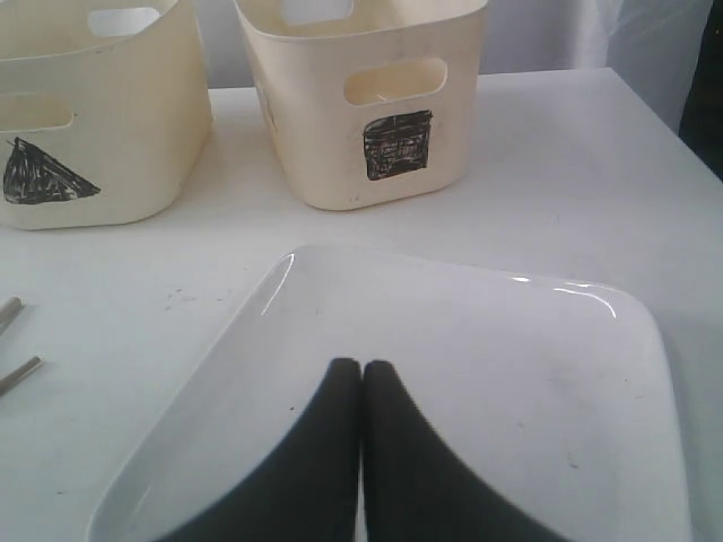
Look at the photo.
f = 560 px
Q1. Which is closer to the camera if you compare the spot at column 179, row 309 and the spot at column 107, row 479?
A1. The closer one is the spot at column 107, row 479.

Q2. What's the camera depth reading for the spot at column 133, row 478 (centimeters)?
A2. About 30.1cm.

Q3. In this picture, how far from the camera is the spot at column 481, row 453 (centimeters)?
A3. 29.7cm, roughly.

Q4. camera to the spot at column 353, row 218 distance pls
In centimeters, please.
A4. Looks like 48.8cm.

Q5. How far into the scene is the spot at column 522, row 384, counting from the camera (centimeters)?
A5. Depth: 33.0cm.

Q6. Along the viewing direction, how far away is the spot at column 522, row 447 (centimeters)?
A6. Depth: 29.8cm.

